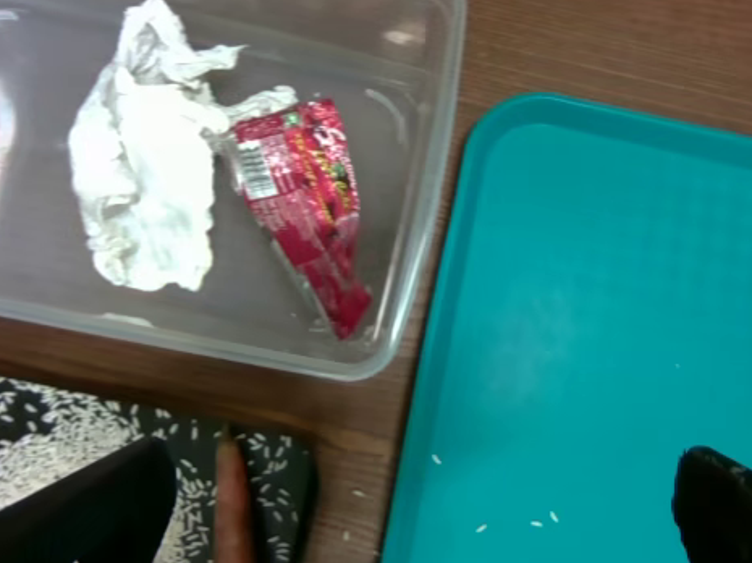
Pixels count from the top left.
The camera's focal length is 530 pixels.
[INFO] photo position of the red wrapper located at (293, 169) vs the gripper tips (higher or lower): Higher
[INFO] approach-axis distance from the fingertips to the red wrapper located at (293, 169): 8.8 in
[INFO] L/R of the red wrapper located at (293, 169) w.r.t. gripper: Left
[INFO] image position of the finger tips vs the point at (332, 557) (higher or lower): Higher
